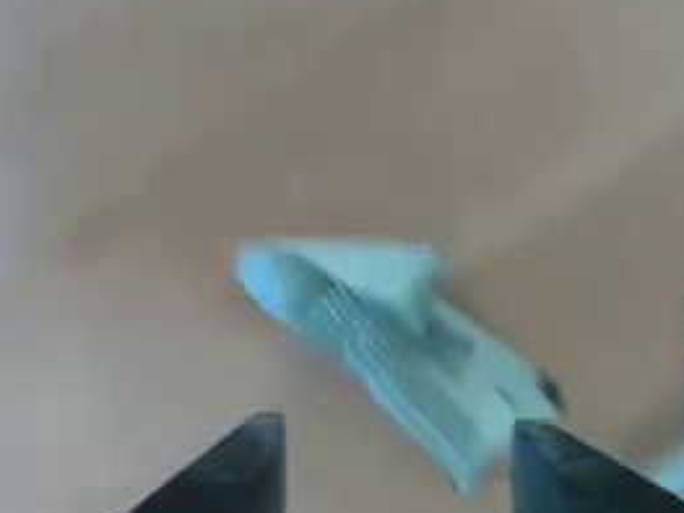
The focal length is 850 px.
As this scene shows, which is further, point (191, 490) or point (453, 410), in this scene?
point (453, 410)

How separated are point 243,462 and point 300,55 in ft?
0.242

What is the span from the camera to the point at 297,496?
156 millimetres

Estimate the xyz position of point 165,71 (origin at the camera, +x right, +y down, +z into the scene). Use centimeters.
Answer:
(-2.9, -2.9, 13.8)

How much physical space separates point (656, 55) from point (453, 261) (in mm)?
48

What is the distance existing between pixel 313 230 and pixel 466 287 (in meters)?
0.029

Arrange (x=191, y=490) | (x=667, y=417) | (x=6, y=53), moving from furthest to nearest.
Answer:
1. (x=667, y=417)
2. (x=6, y=53)
3. (x=191, y=490)

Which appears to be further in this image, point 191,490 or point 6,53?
point 6,53

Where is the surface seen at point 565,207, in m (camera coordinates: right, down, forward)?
(0.039, -0.008, 0.147)

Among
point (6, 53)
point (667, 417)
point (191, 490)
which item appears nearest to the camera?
point (191, 490)

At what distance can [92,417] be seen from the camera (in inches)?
5.91

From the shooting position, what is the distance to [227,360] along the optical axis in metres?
0.149

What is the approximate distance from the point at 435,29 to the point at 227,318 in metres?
0.060

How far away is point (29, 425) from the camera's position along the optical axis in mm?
150

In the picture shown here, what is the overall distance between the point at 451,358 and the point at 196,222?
1.99 inches

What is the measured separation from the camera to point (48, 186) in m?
0.140

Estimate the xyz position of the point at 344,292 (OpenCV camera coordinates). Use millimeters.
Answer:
(0, 6, 144)

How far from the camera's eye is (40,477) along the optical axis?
152 mm

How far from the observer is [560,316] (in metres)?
0.152

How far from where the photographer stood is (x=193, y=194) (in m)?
0.142

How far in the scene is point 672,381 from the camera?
156mm

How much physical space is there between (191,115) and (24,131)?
0.027 meters
